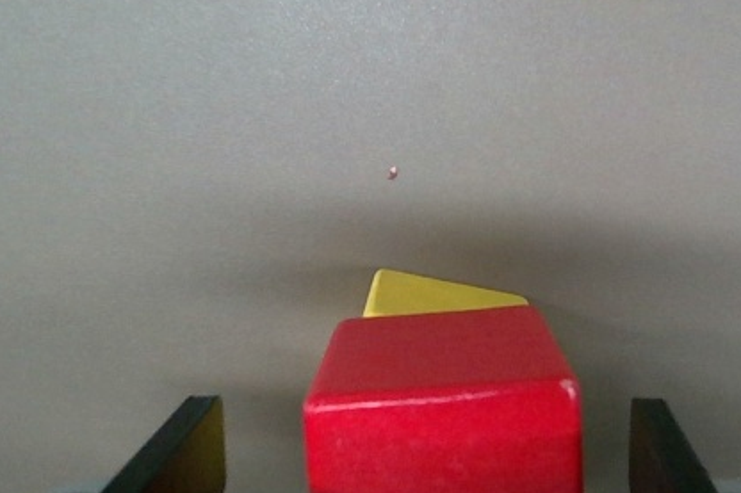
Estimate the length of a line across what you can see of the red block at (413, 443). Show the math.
Actual size ≈ 5.1 cm
Edge pixels: (307, 447), (579, 438)
Apparent size = √((579 − 307)² + (447 − 438)²) = 272 px
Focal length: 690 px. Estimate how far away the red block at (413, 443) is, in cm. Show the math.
Depth = focal length × actual size ÷ apparent size = 690 × 5.1 ÷ 272 = 12.9 cm
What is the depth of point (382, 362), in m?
0.14
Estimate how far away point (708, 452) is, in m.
0.23
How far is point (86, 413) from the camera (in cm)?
21.5
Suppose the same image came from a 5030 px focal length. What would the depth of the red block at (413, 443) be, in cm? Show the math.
Depth = focal length × actual size ÷ apparent size = 5030 × 5.1 ÷ 272 = 94.3 cm
